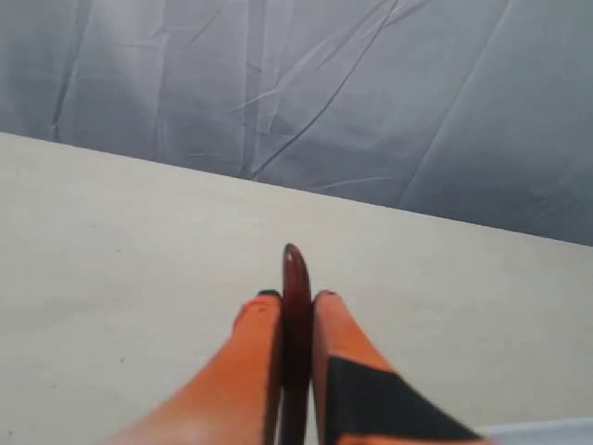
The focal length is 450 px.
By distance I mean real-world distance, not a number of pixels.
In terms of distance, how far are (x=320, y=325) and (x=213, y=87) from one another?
55.5cm

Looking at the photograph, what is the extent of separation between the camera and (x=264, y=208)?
50.5cm

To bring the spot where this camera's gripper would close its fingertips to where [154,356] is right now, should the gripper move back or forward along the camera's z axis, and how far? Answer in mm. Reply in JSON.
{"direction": "forward", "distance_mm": 199}

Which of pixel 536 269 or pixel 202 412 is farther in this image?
pixel 536 269

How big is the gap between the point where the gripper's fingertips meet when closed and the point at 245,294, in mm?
281

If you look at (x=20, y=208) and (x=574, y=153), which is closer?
(x=20, y=208)

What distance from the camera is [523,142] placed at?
0.681 metres

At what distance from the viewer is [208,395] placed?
0.069 meters

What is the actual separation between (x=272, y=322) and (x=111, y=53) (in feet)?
1.805

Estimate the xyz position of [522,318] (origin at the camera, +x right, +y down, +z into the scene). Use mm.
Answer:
(243, 125, 494)

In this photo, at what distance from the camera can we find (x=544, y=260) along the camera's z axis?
2.013 feet

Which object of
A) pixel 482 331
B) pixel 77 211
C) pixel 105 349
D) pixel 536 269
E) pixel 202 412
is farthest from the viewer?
pixel 536 269

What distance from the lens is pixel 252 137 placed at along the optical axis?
0.658 meters

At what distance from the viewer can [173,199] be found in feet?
1.525

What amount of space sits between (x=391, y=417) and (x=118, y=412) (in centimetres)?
26.7

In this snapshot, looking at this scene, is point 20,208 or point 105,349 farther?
point 20,208

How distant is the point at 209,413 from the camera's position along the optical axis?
0.065 metres

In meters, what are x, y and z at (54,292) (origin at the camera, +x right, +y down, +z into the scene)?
(-0.175, 0.066, 0.334)

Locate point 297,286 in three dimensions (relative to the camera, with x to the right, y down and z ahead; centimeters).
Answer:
(0.1, 2.1, 11.4)

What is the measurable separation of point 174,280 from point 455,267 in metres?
0.324

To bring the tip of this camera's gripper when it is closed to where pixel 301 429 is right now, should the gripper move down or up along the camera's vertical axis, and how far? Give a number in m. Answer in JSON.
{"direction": "down", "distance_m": 0.020}

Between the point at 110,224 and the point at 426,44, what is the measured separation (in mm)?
448

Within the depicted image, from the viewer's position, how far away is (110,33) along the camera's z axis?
545 mm

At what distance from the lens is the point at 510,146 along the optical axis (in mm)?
686

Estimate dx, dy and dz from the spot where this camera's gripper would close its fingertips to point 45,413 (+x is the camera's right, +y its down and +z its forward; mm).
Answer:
(-146, 91, 148)

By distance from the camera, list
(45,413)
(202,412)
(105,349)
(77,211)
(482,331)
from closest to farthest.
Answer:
(202,412)
(45,413)
(105,349)
(77,211)
(482,331)

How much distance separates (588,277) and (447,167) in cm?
23.8
